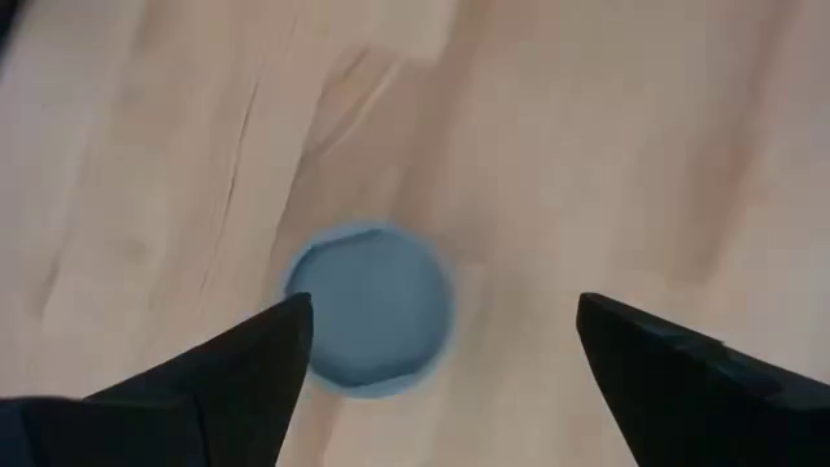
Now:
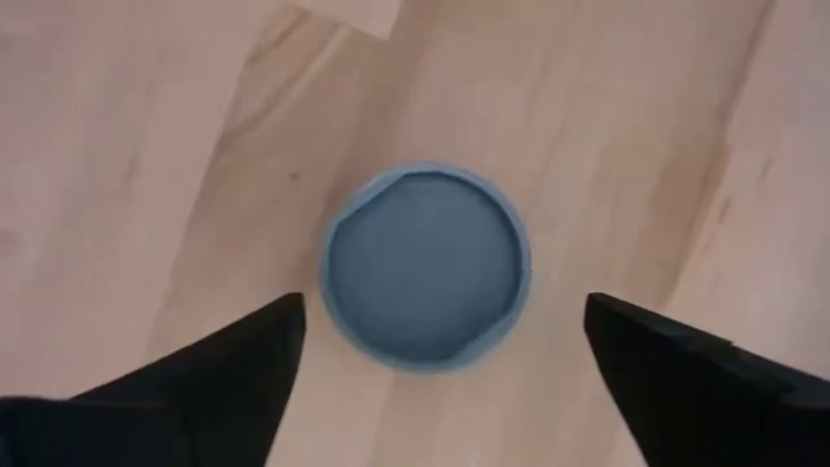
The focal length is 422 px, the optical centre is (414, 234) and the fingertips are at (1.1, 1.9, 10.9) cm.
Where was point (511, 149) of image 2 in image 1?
[547, 154]
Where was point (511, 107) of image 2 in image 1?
[545, 116]
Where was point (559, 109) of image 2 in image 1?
[588, 116]
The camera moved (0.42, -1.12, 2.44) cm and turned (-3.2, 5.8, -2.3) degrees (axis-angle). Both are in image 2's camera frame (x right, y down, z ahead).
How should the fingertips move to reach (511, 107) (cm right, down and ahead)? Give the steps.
Same point in image 1: (545, 116)
Lens distortion: small, but the parallax is too slight for a reliable depth
Depth: about 16.1 cm
Right of the camera = (x - centre x) * depth / focal length = (511 - 414) * 16.1 / 422 = 3.7 cm
Down from the camera = (y - centre y) * depth / focal length = (107 - 234) * 16.1 / 422 = -4.8 cm
Offset = (right, down, depth) - fingertips = (3.7, -4.8, 16.1) - (1.1, 1.9, 10.9) = (2.6, -6.7, 5.2) cm
Would closing now pinch that exact spot? no
